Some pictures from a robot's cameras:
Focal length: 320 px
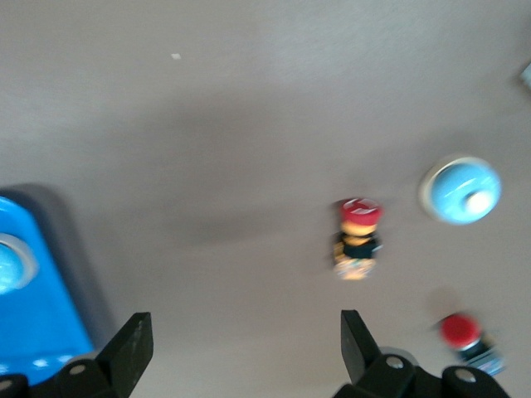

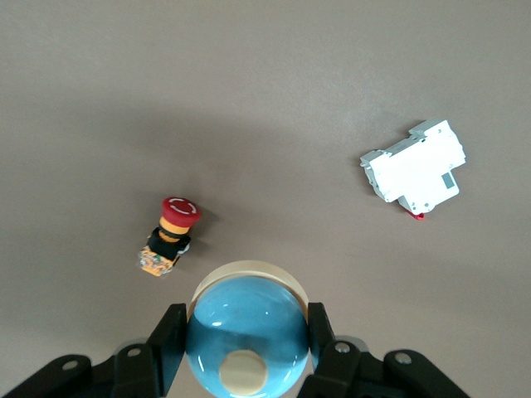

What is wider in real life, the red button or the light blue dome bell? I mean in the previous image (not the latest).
light blue dome bell
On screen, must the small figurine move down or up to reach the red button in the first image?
down
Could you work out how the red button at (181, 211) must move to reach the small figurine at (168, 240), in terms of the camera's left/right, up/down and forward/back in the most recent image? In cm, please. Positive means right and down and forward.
(-2, 3, 1)
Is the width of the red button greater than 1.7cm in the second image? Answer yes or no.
yes
